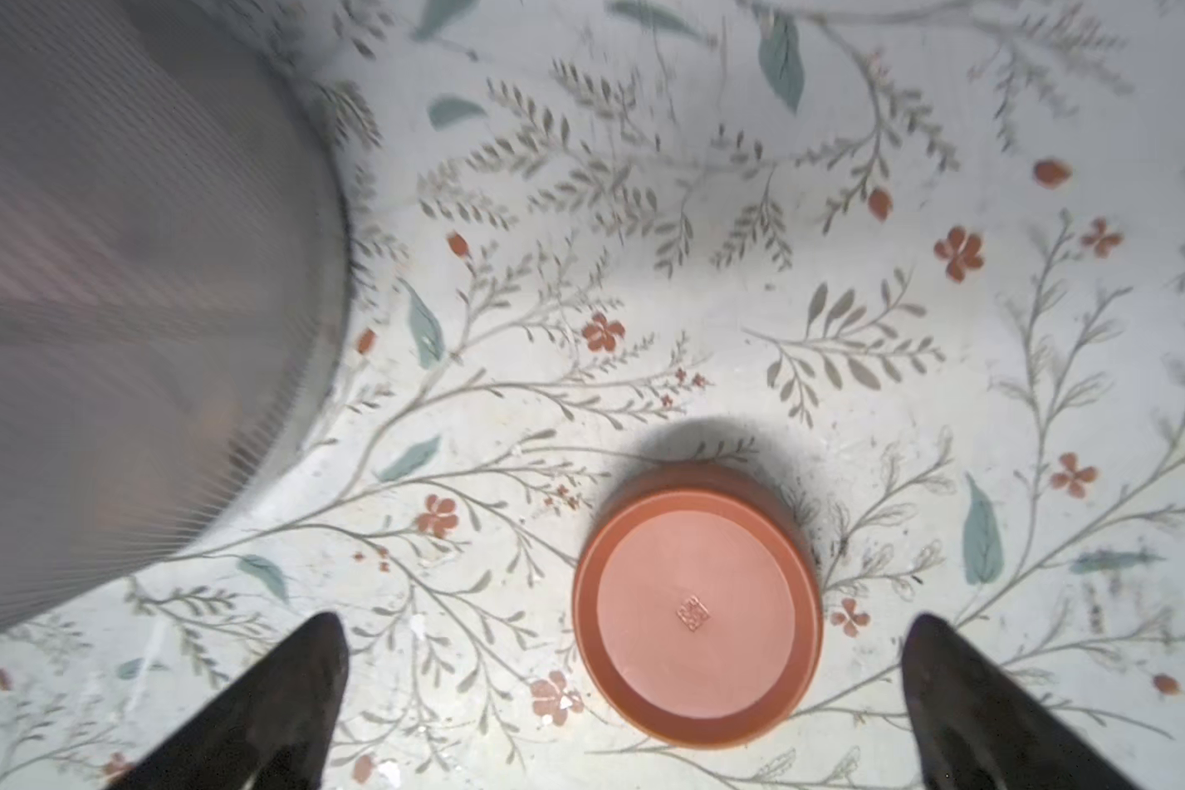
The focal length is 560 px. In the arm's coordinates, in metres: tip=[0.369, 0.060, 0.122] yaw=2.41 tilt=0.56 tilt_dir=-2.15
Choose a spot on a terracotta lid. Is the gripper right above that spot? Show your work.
Terracotta lid: pixel (695, 599)
Going straight down, the gripper lands at: (659, 516)
Gap right in the image ≈ 0.013 m
Gap up in the image ≈ -0.026 m
Image right, in the arm's axes = (cos(yaw), sin(yaw)) = (cos(2.41), sin(2.41)) = (-0.744, 0.668)
Image up, in the arm's axes = (-sin(yaw), cos(yaw)) = (-0.668, -0.744)
Move = gap right × image right + gap up × image up = 0.013 × (-0.744, 0.668) + (-0.026) × (-0.668, -0.744) = (0.008, 0.028) m
Goal = tip + move = (0.369, 0.060) + (0.008, 0.028) = (0.377, 0.088) m
Distance to move = √(0.008² + 0.028²) = 0.029 m
Lined up (within 0.02 m)? 0.029 ≥ 0.02, so no
